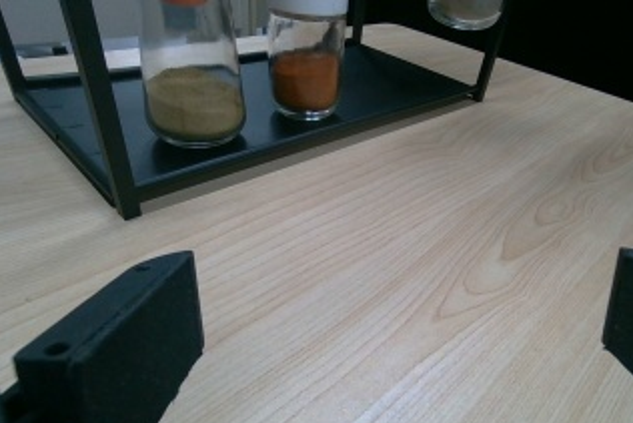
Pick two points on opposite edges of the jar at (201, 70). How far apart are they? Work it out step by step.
Physical size ≈ 6.1 cm
Edges: (142, 77), (237, 66)
Apparent size = √((237 − 142)² + (77 − 66)²) = 96 px
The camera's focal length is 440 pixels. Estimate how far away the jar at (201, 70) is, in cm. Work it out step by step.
Depth = focal length × physical size / apparent size = 440 × 6.1 / 96 = 28.0 cm
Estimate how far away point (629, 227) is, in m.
0.32
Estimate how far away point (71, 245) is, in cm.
22.4
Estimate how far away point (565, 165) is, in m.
0.39
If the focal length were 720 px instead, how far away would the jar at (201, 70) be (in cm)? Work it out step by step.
Depth = focal length × physical size / apparent size = 720 × 6.1 / 96 = 45.8 cm
